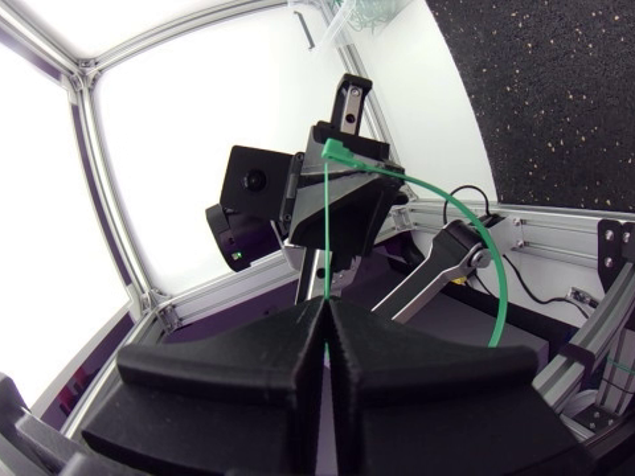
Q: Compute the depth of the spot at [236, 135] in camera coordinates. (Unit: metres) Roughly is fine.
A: approx. 0.73m
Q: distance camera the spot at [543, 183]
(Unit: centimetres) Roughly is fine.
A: approx. 36cm
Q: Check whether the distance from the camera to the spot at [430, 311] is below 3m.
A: yes
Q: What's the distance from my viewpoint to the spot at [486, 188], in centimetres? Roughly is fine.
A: approx. 51cm
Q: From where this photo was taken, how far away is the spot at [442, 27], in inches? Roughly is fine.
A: approx. 16in
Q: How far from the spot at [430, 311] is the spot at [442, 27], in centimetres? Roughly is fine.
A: approx. 185cm
